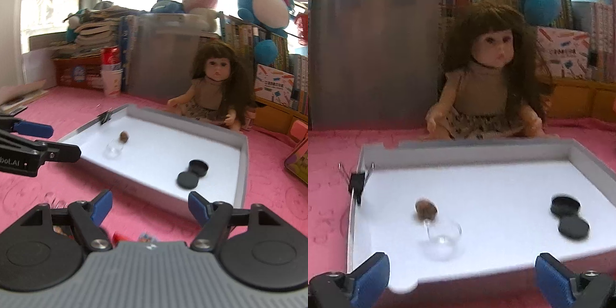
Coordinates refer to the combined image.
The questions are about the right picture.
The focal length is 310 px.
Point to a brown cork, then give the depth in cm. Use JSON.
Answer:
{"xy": [425, 208], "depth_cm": 29.9}

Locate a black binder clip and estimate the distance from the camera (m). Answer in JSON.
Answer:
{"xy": [358, 181], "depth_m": 0.299}

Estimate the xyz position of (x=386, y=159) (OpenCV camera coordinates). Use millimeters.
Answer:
(-95, 6, 390)

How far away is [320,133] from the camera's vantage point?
0.491 metres

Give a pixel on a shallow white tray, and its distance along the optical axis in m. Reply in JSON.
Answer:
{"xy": [612, 178], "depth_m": 0.356}

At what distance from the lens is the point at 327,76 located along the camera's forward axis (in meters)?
0.492

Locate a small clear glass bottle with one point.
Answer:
(442,239)

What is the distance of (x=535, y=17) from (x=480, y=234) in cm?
43.5

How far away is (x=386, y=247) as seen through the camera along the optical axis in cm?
26.3

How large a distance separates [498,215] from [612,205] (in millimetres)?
150

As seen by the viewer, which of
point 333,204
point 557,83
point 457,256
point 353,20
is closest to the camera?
point 457,256

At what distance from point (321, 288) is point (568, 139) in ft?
1.365

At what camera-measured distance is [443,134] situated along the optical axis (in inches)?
18.33

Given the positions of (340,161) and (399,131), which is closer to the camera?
(340,161)

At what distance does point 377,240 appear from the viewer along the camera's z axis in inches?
10.53

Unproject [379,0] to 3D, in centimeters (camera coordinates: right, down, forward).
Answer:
(-13.9, -26.5, 47.7)

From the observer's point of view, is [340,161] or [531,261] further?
[340,161]

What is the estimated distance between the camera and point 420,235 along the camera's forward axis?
283 millimetres

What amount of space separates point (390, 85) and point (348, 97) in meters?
0.075

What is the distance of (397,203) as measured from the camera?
0.325 meters

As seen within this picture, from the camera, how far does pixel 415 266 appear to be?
24.6 cm

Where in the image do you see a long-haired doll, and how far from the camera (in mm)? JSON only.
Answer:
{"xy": [486, 86], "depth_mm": 481}

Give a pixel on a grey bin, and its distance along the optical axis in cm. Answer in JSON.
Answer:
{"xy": [373, 44], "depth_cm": 49.8}
